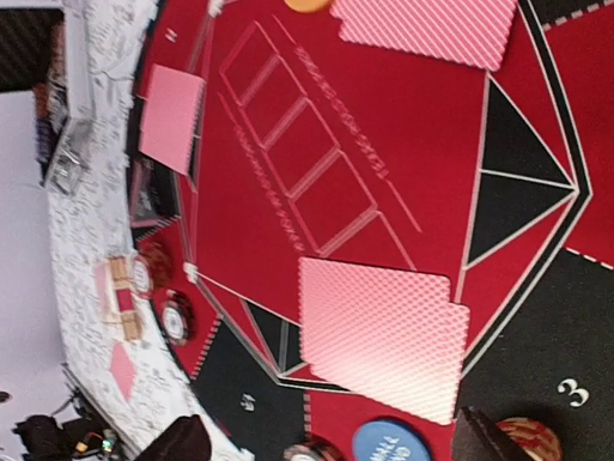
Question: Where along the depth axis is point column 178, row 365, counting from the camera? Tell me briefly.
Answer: Close to 34.4cm.

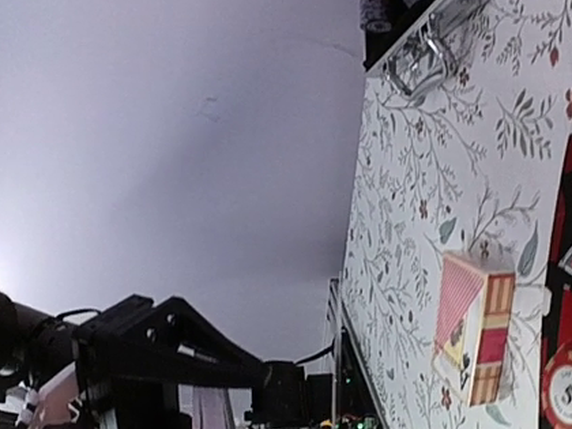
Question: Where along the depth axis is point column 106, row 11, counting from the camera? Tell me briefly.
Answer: Close to 56.1cm.

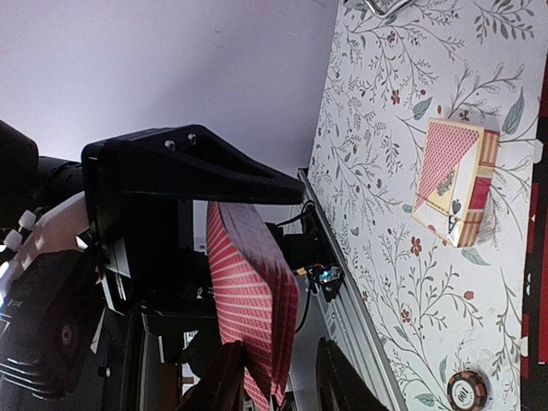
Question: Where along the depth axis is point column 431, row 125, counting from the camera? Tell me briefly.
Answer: Close to 21.3cm.

